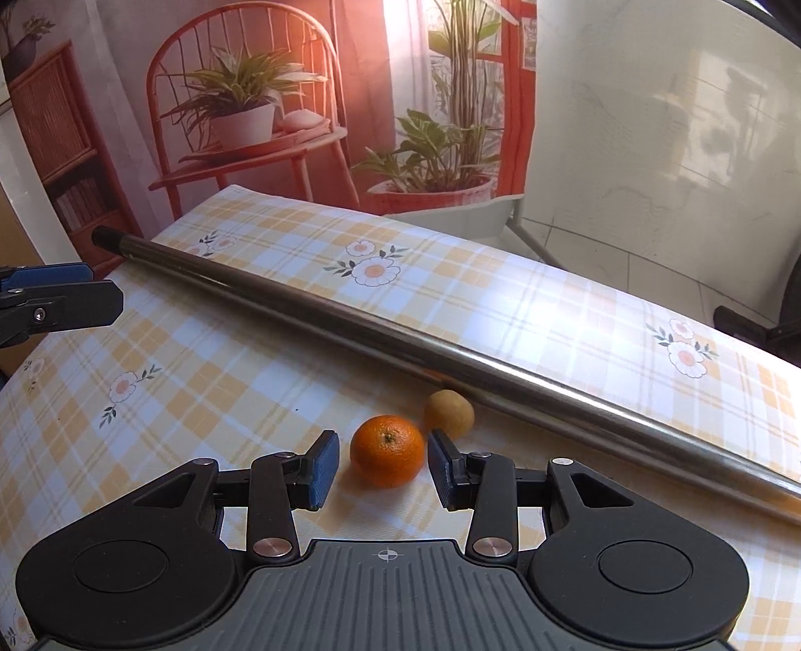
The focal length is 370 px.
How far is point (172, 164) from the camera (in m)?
0.65
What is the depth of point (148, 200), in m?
0.68
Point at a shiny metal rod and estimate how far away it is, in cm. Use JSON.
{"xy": [546, 403], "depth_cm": 18.5}
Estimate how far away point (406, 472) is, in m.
0.17
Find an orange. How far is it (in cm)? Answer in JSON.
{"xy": [388, 448], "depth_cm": 17.2}
